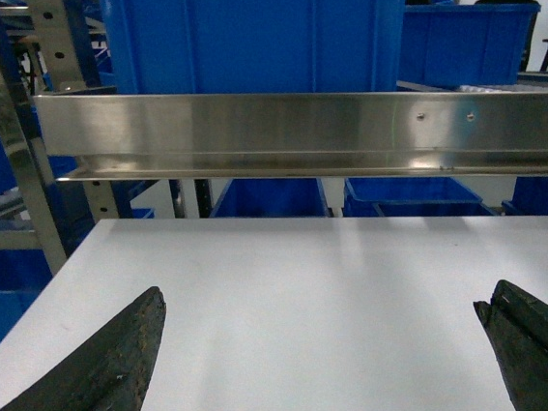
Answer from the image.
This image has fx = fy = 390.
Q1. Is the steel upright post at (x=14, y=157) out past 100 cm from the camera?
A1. no

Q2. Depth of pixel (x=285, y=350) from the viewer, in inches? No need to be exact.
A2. 14 in

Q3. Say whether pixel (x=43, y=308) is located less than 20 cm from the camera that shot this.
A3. no

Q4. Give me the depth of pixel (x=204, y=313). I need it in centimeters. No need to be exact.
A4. 40 cm

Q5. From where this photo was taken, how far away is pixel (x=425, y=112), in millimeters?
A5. 435 mm

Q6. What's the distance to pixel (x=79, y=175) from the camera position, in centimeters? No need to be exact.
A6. 51 cm

